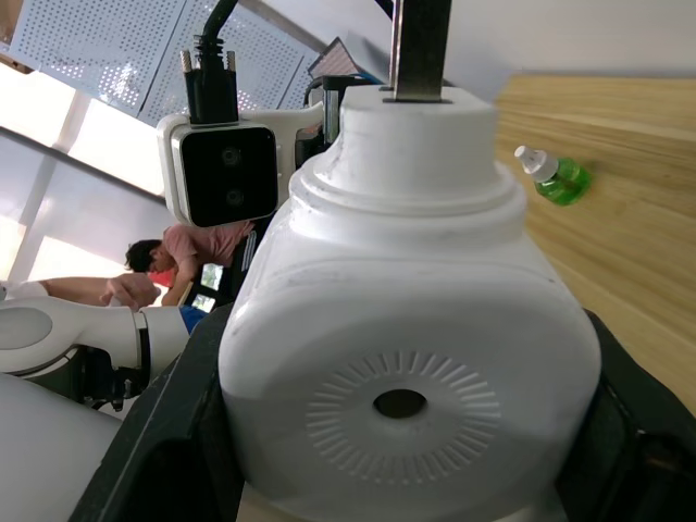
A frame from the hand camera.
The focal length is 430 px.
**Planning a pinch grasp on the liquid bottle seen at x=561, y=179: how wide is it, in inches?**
About 1.6 inches.

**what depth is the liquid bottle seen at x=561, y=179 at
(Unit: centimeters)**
Roughly 46.0 centimeters.

